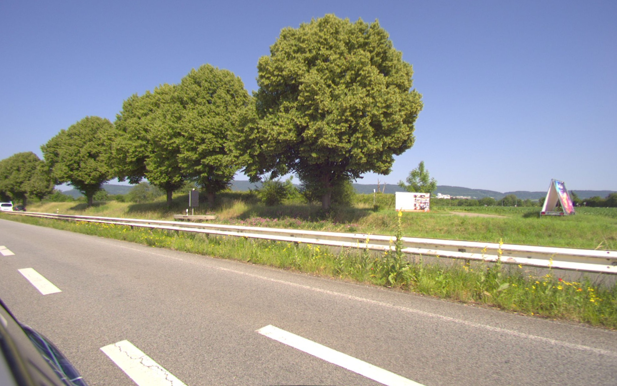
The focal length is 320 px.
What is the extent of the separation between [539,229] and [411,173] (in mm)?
23281

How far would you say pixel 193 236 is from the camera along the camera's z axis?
11.5 metres

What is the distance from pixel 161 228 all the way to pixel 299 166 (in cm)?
1587

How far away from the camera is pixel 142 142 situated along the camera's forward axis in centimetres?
3731

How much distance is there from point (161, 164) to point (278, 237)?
3193cm

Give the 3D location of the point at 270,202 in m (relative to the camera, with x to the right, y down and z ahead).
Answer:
(-4.28, 1.32, 41.23)

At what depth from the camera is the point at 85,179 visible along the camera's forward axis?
2231 inches

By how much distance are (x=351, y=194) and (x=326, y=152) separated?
16.3 metres

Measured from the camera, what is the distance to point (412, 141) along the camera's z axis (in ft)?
79.1

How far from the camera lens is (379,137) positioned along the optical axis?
20200 mm

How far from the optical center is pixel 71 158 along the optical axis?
5610cm

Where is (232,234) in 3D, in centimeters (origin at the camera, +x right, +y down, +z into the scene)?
(-207, 121, 928)

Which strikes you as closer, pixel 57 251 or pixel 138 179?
pixel 57 251

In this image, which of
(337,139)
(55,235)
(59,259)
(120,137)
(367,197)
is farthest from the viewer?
(367,197)

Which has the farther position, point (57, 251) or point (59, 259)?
point (57, 251)

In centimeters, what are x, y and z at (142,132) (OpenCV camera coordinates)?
(-1883, -677, 3752)

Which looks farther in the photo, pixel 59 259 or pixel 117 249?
pixel 117 249

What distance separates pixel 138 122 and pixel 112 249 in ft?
106

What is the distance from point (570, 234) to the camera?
14.9 metres

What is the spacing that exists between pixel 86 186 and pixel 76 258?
63859mm

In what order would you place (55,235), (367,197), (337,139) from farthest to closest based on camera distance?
(367,197) → (337,139) → (55,235)

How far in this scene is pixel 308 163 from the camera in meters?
25.9

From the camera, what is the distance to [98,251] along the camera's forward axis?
9811mm
